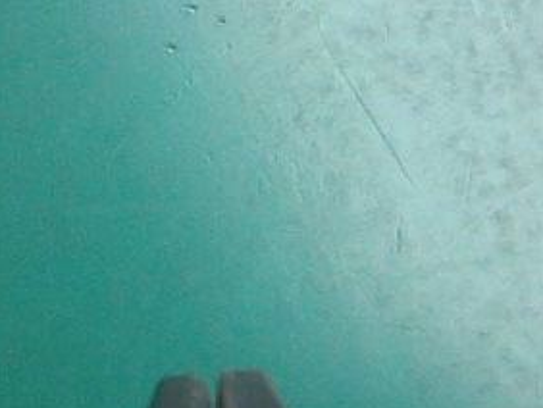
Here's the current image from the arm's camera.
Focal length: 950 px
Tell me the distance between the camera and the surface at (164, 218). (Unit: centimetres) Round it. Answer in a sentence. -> The z-distance from the camera to the surface at (164, 218) is 27 centimeters.
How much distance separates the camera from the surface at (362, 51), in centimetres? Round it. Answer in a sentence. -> Along the camera's viewing axis, the surface at (362, 51) is 27 centimeters out.
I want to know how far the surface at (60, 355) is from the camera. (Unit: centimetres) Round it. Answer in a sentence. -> From the lens, the surface at (60, 355) is about 27 centimeters away.
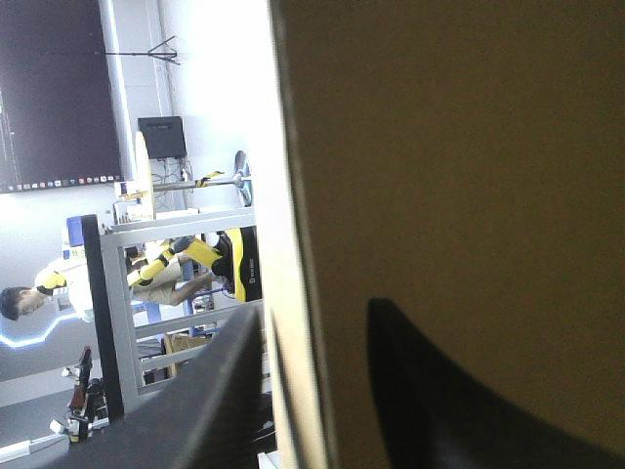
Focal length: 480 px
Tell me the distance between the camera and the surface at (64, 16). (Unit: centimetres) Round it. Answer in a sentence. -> The z-distance from the camera to the surface at (64, 16) is 469 centimeters.
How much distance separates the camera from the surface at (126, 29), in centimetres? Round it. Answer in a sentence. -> Along the camera's viewing axis, the surface at (126, 29) is 496 centimeters out.
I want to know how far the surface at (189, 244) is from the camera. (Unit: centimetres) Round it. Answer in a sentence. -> From the lens, the surface at (189, 244) is about 316 centimeters away.
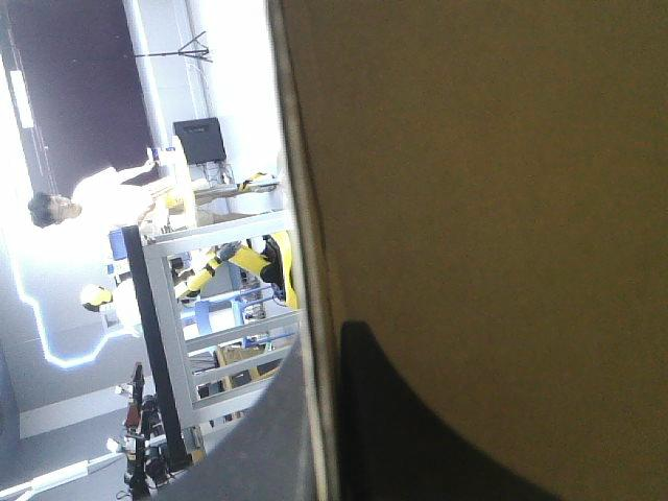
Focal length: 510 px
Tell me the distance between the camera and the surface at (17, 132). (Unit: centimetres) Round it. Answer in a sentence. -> The z-distance from the camera to the surface at (17, 132) is 462 centimeters.
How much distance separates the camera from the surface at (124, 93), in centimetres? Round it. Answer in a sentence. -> Along the camera's viewing axis, the surface at (124, 93) is 482 centimeters out.
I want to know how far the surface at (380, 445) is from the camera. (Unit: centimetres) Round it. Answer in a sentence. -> From the lens, the surface at (380, 445) is about 7 centimeters away.
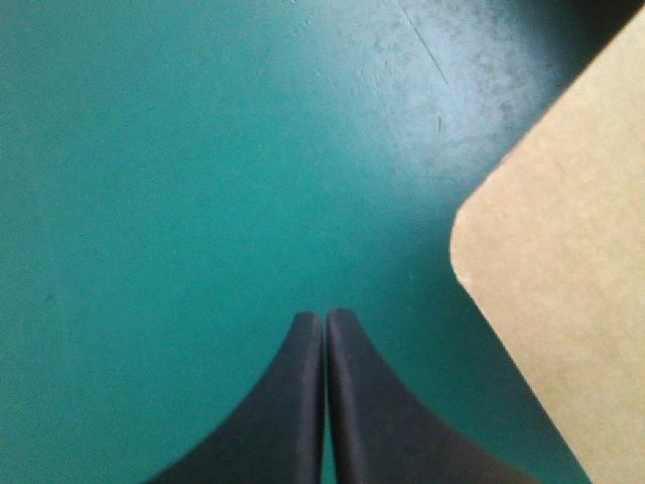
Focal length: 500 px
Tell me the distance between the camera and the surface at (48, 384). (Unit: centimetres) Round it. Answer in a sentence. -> The z-distance from the camera to the surface at (48, 384) is 27 centimeters.
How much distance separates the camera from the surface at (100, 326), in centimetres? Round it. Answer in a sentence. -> Along the camera's viewing axis, the surface at (100, 326) is 26 centimeters out.
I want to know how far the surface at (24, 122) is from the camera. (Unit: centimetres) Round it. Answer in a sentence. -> From the lens, the surface at (24, 122) is about 27 centimeters away.
